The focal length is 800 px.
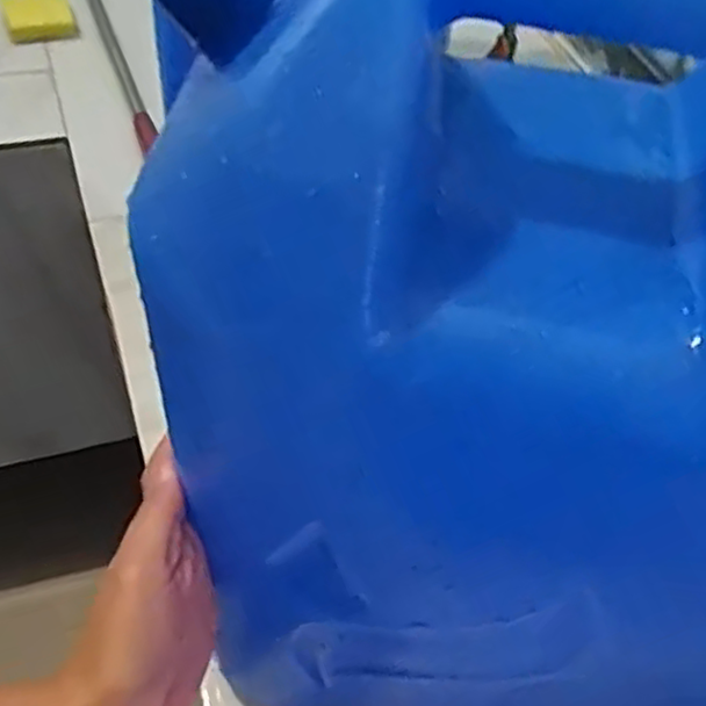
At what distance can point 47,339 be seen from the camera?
1047 millimetres

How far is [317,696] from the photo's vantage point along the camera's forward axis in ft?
1.40

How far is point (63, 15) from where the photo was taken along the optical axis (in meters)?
0.92

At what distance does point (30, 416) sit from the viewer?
3.665 feet

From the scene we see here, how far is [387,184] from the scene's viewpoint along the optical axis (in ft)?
0.71

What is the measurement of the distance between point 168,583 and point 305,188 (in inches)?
6.61

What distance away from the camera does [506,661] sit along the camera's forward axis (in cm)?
32.4

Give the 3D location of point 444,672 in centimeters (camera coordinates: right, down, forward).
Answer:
(4.0, 14.3, 34.4)

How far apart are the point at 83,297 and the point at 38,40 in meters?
0.29

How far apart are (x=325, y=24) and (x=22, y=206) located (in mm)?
770

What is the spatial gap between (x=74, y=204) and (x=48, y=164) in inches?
2.54

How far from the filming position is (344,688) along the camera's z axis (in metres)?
0.41

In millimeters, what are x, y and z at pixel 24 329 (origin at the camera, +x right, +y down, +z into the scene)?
(-420, -26, 1025)

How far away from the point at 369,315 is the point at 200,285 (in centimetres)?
5.0

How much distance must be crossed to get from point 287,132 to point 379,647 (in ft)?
0.75

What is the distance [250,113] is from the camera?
214 mm

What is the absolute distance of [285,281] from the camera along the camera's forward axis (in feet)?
0.73

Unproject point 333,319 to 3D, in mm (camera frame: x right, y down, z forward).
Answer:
(-6, -8, 225)
